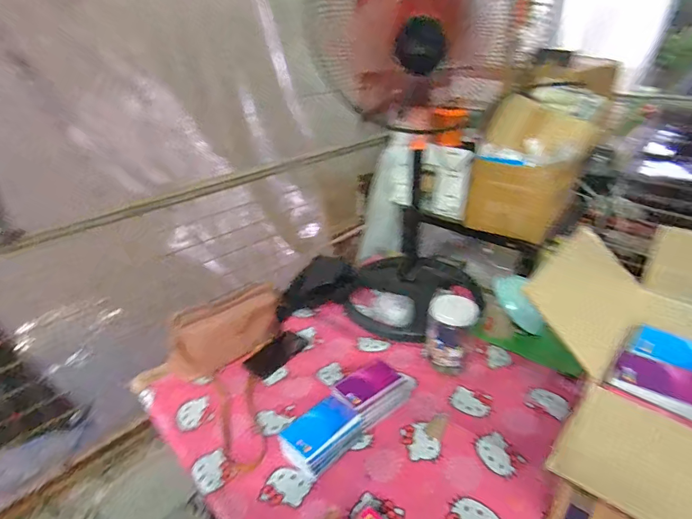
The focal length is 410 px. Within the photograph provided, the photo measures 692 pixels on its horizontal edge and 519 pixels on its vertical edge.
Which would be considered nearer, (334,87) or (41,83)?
(41,83)

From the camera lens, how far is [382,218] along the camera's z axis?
136.7 centimetres

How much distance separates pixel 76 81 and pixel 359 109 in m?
1.592

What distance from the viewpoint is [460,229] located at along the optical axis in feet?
4.315

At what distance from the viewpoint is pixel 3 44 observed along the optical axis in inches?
42.78

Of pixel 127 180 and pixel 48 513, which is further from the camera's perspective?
pixel 127 180

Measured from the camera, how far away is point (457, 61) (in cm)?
180.9

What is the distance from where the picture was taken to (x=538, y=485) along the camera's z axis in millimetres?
700

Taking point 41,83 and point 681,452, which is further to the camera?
point 41,83

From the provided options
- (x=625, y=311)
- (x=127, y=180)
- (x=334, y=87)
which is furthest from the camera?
(x=334, y=87)

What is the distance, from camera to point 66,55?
42.63 inches

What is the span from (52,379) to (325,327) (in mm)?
597

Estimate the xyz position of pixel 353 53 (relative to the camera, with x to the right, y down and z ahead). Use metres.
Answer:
(0.042, -1.122, 2.258)

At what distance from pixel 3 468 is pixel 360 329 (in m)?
0.788

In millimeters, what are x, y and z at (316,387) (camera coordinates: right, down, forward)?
(-65, 285, 918)

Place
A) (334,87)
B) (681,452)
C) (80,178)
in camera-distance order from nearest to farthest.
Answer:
(681,452), (80,178), (334,87)

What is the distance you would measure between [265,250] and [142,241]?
0.331m

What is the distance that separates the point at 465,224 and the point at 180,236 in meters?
0.825

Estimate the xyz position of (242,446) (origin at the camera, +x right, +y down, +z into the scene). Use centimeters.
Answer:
(-19.6, 35.4, 78.6)

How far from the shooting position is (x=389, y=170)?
4.335 feet

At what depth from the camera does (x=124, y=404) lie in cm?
96.4

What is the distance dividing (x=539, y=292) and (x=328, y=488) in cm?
53.7

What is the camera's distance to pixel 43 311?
814 millimetres
